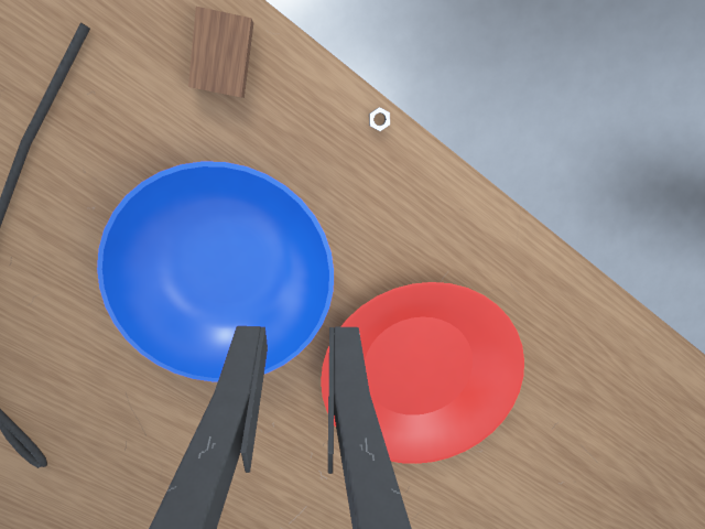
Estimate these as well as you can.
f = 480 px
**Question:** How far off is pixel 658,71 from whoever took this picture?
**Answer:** ~1204 mm

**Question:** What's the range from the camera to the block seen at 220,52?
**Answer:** ~286 mm

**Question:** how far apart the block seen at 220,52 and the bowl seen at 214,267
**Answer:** ~141 mm

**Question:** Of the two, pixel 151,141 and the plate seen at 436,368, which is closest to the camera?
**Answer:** Pixel 151,141

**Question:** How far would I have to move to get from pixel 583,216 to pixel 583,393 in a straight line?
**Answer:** ~1004 mm

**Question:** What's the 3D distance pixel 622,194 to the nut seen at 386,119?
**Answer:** ~1186 mm

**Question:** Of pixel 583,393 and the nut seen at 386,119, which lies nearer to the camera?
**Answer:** The nut seen at 386,119

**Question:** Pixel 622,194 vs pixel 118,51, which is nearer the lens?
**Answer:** Pixel 118,51

